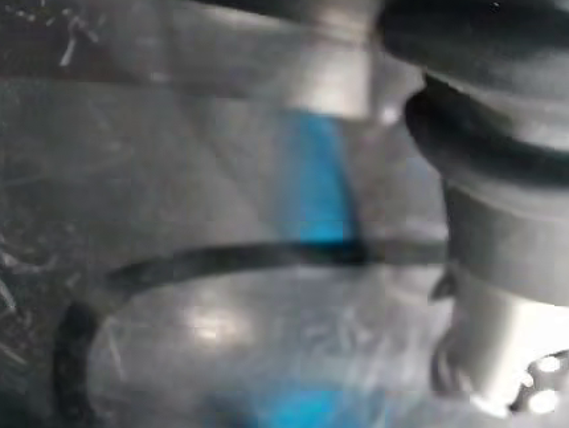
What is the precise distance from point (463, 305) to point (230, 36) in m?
0.096

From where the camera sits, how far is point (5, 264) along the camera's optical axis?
0.118m

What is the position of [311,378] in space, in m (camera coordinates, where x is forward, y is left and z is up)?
(0.153, -0.011, -0.063)

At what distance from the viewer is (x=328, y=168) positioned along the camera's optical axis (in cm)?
11.8

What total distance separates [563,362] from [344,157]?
0.296 feet

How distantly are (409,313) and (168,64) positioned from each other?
0.352 ft

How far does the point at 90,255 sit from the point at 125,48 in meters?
0.059

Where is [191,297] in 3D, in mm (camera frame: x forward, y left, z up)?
(128, 29, -26)

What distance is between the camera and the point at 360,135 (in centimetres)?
11.6

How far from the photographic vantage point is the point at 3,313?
122 millimetres

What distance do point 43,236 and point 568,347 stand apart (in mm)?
153

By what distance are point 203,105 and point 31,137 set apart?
0.044 metres

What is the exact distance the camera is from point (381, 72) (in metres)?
0.107

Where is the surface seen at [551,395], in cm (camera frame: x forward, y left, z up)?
(12.0, -8.4, -5.7)

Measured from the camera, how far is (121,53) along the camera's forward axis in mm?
100

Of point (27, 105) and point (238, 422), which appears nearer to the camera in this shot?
point (27, 105)

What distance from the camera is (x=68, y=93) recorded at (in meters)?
0.104

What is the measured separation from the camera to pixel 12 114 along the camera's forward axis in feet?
0.344

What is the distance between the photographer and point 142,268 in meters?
0.123

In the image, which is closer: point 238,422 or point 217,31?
point 217,31
